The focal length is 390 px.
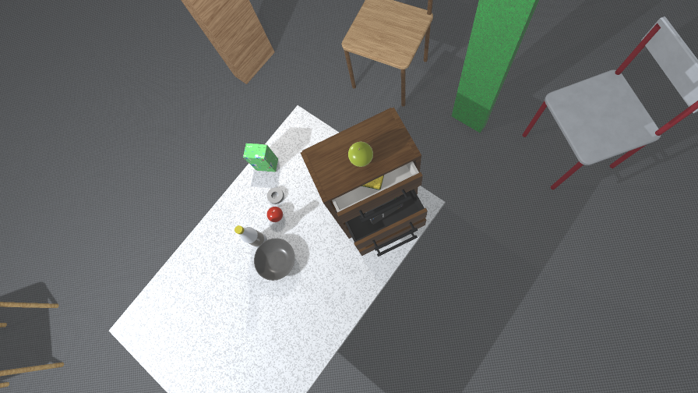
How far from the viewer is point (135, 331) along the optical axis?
5.278ft

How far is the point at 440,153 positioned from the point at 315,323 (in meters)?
1.499

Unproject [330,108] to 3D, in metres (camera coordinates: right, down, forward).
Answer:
(-0.129, -0.619, 2.784)

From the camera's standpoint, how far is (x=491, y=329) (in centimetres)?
223.9

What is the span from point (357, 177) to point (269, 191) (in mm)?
692

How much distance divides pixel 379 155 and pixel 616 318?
191.5 cm

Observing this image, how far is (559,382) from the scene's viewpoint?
6.955 ft

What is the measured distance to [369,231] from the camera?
1367 mm

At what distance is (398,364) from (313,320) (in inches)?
37.95

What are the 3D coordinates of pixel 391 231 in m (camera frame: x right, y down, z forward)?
(0.142, 0.119, 1.322)

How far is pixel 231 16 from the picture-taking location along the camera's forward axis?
8.049 feet

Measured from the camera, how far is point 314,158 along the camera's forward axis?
1.132 m

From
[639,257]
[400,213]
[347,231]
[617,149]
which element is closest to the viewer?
[400,213]

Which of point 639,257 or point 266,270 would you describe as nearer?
point 266,270

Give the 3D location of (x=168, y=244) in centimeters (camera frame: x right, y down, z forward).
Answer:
(-121.2, 32.2, 265.2)

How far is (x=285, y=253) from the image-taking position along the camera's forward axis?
5.294ft

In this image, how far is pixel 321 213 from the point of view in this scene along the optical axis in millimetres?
1648

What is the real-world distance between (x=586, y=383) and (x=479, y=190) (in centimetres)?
118.4

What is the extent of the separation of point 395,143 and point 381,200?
6.65 inches

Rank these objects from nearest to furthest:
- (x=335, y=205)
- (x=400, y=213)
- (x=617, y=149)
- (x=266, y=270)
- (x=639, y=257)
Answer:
(x=335, y=205), (x=400, y=213), (x=266, y=270), (x=617, y=149), (x=639, y=257)

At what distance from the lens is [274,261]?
161.1 cm

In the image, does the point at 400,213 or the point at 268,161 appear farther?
the point at 268,161

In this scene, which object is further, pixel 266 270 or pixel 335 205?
pixel 266 270
